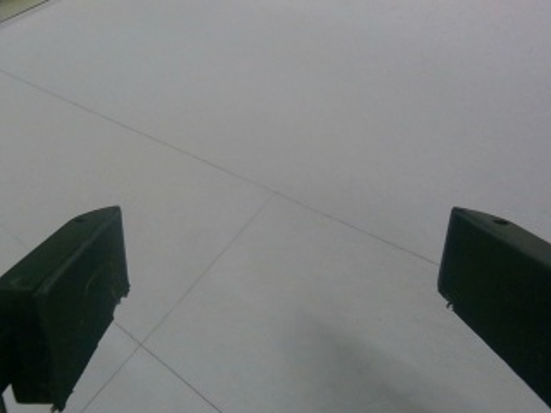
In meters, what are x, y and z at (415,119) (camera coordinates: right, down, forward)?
(0.080, -0.050, 0.220)

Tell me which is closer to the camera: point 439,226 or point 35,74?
point 439,226

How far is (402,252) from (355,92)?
0.398 ft

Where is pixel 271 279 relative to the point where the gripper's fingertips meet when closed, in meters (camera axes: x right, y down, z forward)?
(-0.002, 0.024, 0.044)

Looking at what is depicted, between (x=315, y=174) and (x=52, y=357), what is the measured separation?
15.3cm

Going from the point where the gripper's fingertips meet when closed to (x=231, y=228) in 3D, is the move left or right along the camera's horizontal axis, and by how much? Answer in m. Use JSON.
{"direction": "left", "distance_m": 0.021}

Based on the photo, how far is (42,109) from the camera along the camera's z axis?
0.257m

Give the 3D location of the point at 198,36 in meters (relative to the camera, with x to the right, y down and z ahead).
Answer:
(-0.065, -0.143, 0.311)

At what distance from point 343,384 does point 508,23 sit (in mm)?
290

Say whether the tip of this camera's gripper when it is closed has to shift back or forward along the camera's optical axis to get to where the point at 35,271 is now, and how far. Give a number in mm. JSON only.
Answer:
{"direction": "back", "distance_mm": 51}

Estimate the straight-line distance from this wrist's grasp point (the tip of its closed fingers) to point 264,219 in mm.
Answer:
66

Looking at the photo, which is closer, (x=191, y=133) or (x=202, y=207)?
(x=202, y=207)

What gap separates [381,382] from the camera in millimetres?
129

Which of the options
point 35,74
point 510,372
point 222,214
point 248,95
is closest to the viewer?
point 510,372

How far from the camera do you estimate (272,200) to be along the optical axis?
0.186m

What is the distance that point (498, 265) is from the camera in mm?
82

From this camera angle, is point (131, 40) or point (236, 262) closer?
point (236, 262)

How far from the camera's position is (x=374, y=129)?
21.6 cm

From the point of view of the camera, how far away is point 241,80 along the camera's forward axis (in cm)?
26.1

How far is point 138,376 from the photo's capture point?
0.439 feet

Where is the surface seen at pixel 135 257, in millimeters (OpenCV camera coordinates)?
(-65, 23, 168)

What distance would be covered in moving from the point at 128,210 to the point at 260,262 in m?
0.077

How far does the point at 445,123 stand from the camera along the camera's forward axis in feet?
0.709

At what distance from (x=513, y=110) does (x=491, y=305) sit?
0.580ft

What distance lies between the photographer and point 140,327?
0.478 ft

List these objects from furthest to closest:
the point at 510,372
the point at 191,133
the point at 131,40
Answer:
1. the point at 131,40
2. the point at 191,133
3. the point at 510,372

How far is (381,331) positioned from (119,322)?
0.102 meters
